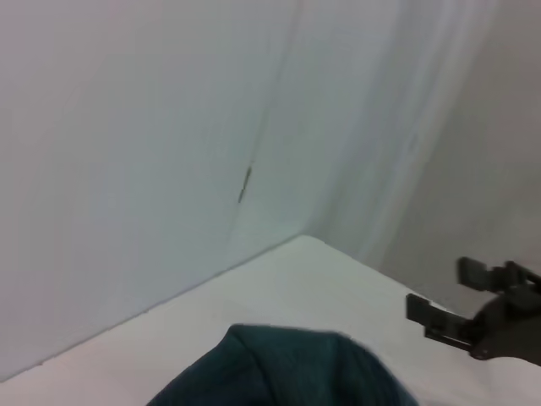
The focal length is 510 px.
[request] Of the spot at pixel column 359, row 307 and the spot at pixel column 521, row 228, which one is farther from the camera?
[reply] The spot at pixel column 521, row 228.
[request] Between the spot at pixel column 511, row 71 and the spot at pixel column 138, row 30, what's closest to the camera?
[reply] The spot at pixel column 138, row 30.
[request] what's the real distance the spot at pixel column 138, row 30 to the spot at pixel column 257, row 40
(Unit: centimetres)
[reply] 14.7cm.
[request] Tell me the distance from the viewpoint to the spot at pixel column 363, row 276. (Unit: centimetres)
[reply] 79.8cm.
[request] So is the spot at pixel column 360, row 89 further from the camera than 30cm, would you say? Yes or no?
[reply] Yes.
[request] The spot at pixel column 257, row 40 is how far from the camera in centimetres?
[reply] 46.2cm.
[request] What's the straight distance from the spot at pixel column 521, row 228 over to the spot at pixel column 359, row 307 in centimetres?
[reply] 93.0cm.
